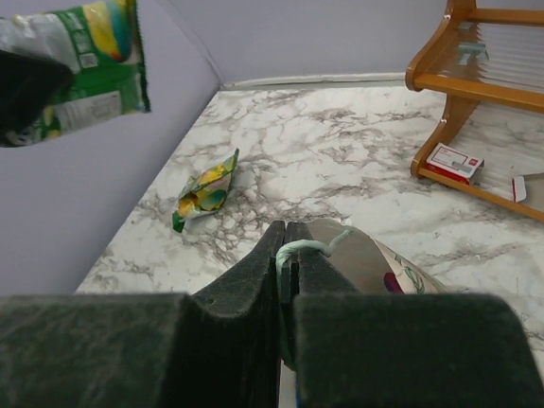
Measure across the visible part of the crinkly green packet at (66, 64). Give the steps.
True span ≈ 11.0 cm
Edge pixels: (54, 11), (82, 128)
Apparent span = √((82 - 54)² + (128 - 11)²) = 120 px
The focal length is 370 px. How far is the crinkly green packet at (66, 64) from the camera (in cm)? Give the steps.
Distance from the camera = focal length × true span / apparent span = 370 × 11.0 / 120 = 33.9 cm
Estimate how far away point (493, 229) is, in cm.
46.4
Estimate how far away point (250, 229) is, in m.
0.639
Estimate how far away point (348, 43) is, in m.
0.720
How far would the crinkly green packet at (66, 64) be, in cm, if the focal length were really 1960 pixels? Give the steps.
Distance from the camera = focal length × true span / apparent span = 1960 × 11.0 / 120 = 179.7 cm
